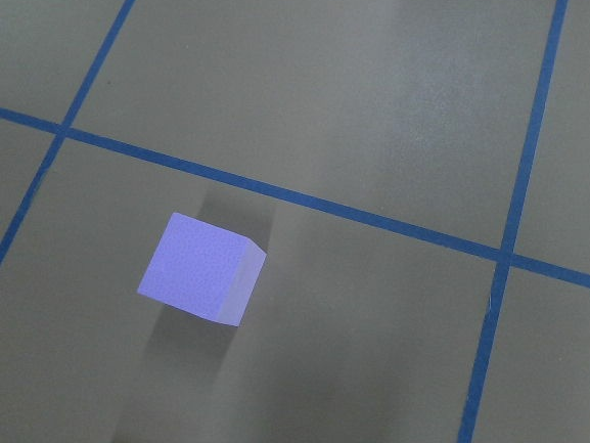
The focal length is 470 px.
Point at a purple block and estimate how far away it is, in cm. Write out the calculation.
Position in the image: (202, 269)
Edges: (156, 251), (252, 288)
Size in the image = √((252 - 156)² + (288 - 251)²) = 103 px
Physical size ≈ 7.8 cm
Distance from the camera = focal length · physical size / size in the image = 470 · 7.8 / 103 = 35.6 cm
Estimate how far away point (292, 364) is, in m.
0.361
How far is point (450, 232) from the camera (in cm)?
38.1
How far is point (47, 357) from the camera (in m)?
0.377
